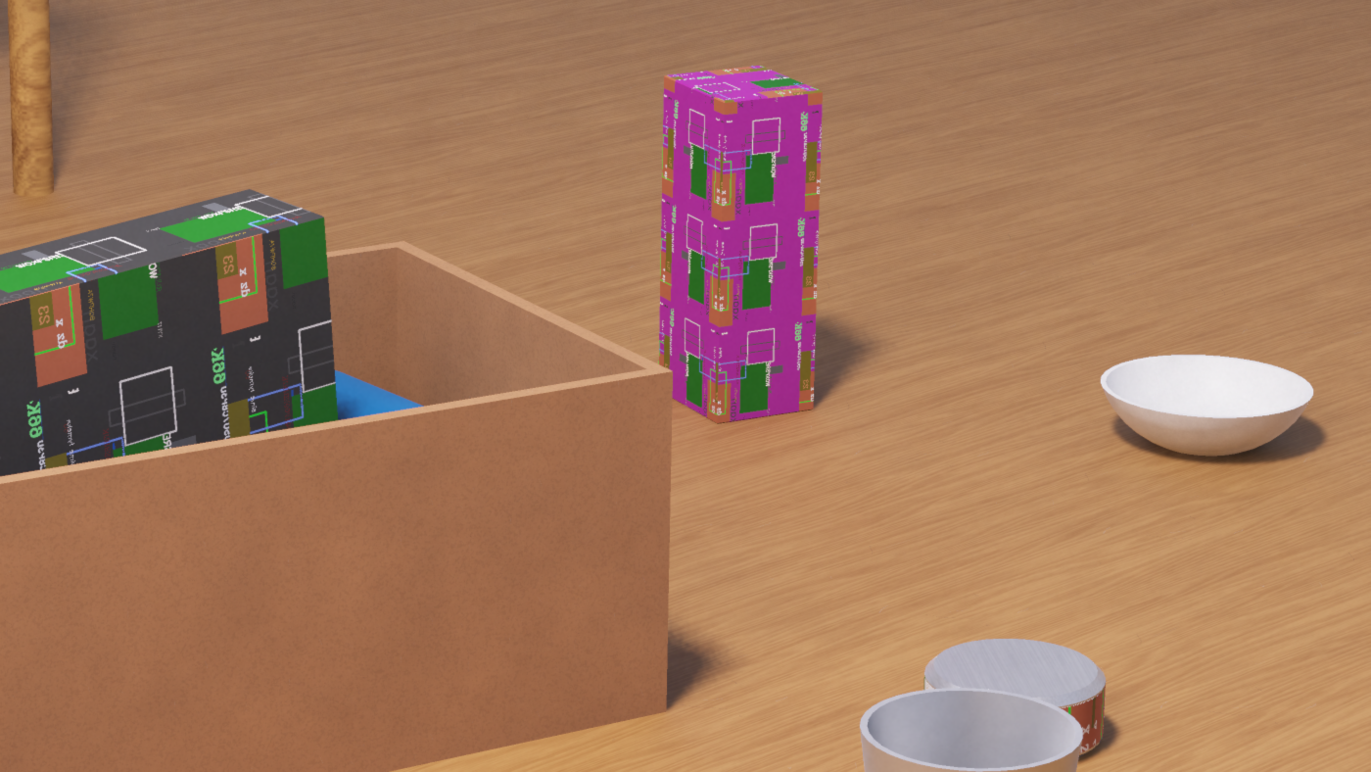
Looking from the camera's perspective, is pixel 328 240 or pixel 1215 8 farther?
pixel 1215 8

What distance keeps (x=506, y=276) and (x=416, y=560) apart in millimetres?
834

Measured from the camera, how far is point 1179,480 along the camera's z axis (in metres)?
2.369

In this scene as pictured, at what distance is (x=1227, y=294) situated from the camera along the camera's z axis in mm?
2734

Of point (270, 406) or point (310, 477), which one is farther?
point (270, 406)

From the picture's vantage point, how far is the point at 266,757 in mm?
1905

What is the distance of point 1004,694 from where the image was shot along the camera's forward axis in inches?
69.32

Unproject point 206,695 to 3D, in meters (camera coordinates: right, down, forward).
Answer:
(-0.213, 0.137, 1.879)

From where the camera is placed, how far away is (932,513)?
2306 millimetres

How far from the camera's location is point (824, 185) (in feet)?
9.782

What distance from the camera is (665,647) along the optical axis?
201.0 cm

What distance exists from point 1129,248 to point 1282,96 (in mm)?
482

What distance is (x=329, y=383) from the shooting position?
2020 millimetres

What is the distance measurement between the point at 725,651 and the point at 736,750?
0.424 feet

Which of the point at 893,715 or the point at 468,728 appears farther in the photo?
the point at 468,728

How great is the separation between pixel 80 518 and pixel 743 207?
68.5 cm

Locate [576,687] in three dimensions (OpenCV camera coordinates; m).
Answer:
(-0.051, 0.141, 1.987)

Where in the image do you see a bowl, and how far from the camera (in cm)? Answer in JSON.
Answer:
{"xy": [1205, 402], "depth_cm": 247.5}
